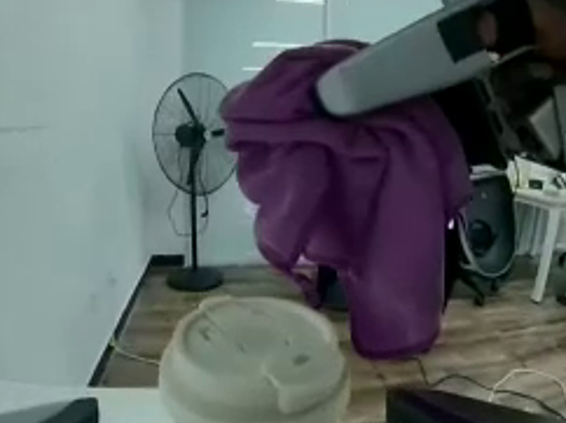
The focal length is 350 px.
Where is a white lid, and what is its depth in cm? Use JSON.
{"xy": [256, 370], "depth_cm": 13.6}
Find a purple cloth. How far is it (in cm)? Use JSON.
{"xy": [403, 162], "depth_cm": 14.8}
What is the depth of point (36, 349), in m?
0.916
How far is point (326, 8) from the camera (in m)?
2.408
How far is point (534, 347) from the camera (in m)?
1.653
